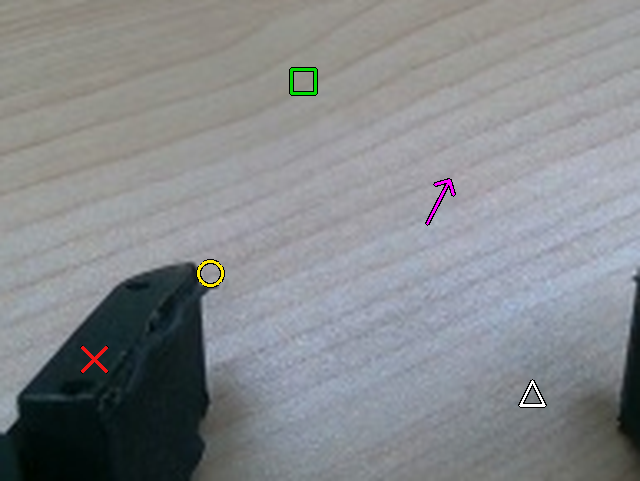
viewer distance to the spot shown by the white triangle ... 10.7 cm.
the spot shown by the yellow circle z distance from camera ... 12.0 cm.
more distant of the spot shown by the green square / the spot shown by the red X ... The spot shown by the green square.
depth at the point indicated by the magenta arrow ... 12.8 cm.
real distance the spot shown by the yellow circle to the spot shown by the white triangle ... 5.5 cm.
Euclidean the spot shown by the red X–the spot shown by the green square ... 8.6 cm.
